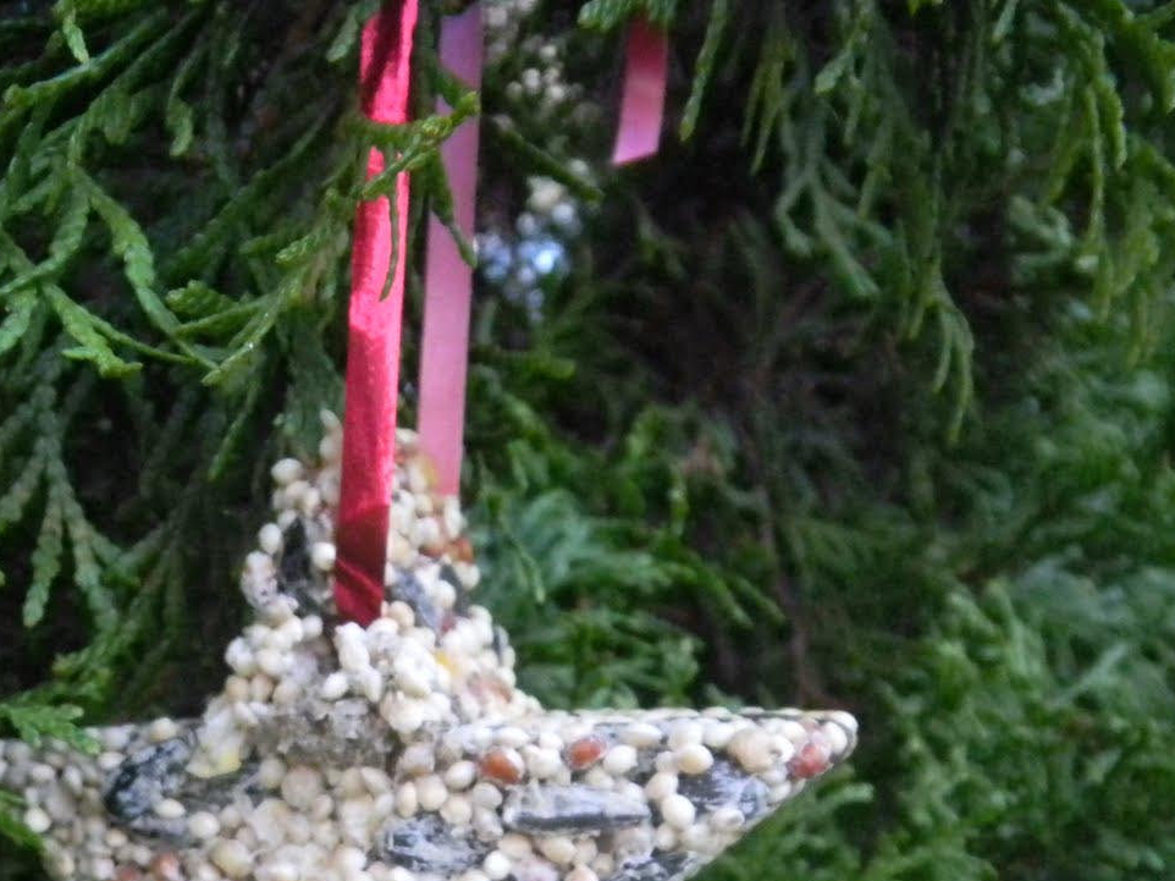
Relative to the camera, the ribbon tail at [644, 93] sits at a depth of 10.3 inches.
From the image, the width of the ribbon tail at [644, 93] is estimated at 0.2 inches.
